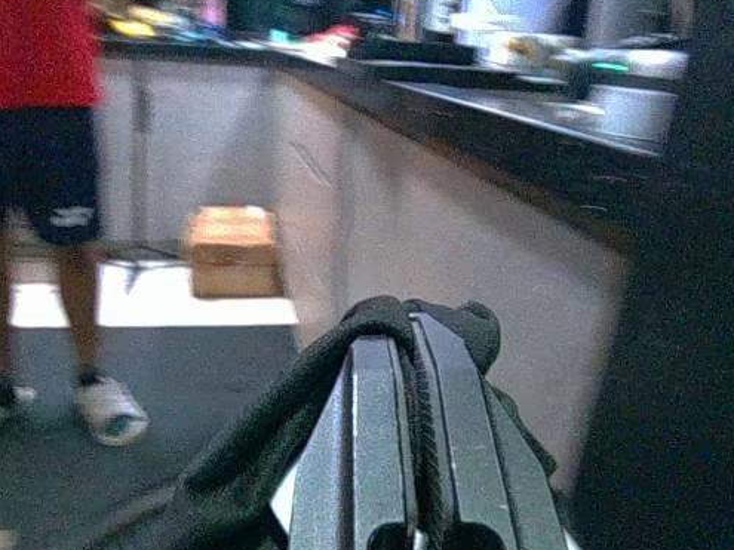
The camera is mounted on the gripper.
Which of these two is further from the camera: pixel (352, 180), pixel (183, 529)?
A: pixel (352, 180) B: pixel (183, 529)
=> A
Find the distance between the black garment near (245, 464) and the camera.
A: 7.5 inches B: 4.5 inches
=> B
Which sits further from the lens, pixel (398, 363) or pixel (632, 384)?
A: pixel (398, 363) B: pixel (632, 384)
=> B
